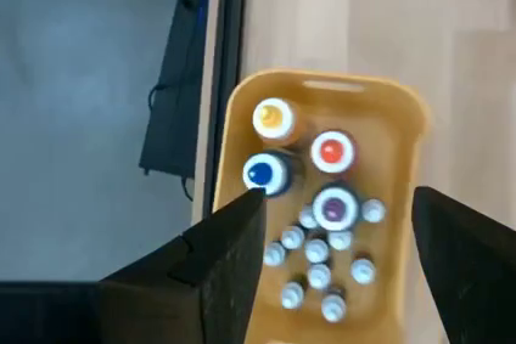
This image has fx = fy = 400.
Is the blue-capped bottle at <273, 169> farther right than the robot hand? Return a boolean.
False
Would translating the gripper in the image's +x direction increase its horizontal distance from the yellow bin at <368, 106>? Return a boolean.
False
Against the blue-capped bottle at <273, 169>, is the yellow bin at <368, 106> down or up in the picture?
up
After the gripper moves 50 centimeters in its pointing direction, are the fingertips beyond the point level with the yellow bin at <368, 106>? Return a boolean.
True
